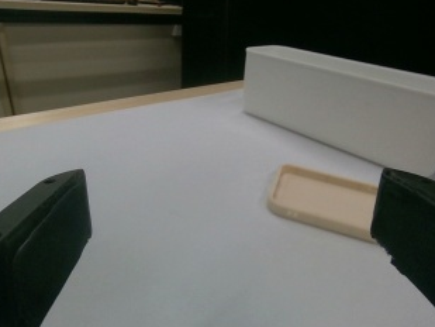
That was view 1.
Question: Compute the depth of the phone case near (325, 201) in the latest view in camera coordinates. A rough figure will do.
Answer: The camera is 12 inches from the phone case near (325, 201) in the latest view.

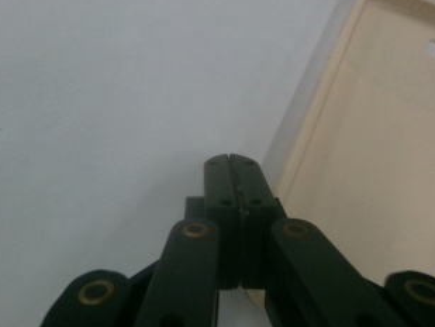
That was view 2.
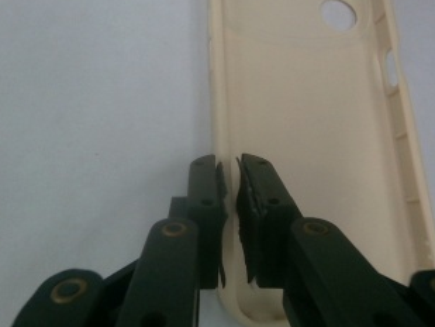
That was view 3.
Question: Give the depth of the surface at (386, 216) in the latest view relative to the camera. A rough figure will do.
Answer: Looks like 4 inches.

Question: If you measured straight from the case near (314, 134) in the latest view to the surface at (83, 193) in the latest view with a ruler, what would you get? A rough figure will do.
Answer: About 3 inches.

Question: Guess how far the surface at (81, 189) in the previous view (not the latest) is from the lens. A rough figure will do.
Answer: That's 4 inches.

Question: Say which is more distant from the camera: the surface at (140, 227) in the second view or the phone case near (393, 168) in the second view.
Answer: Farther: the phone case near (393, 168) in the second view

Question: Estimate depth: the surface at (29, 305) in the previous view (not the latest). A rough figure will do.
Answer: 4 inches from the camera.

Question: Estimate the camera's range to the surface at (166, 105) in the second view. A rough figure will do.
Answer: 5 inches.

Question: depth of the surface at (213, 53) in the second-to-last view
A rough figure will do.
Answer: Around 5 inches.

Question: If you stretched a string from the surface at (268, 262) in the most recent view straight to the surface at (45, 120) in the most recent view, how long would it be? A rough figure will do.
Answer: I get 4 inches.

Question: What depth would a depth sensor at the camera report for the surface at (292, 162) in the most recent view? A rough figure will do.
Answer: It's about 4 inches away.

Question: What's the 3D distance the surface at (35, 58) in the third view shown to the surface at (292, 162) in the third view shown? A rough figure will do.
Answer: The distance is about 4 inches.

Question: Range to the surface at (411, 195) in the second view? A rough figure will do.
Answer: Approximately 5 inches.

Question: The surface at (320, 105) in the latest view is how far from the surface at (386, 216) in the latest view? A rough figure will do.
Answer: Around 2 inches.

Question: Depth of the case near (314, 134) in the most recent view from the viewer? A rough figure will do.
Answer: Looks like 5 inches.

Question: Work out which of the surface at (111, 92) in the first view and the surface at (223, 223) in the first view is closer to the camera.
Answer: Going with the surface at (223, 223) in the first view.

